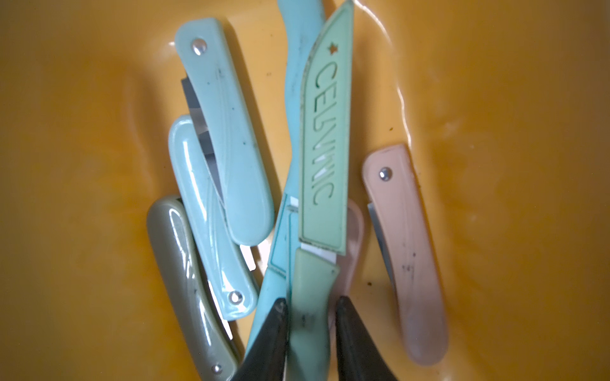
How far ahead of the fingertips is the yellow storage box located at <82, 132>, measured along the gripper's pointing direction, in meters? 0.03 m
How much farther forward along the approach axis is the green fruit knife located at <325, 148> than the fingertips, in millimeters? 11 mm
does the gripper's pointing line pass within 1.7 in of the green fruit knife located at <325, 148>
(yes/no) No
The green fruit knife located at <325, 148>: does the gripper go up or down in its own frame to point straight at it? Up
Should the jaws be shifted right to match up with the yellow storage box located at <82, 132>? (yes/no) No
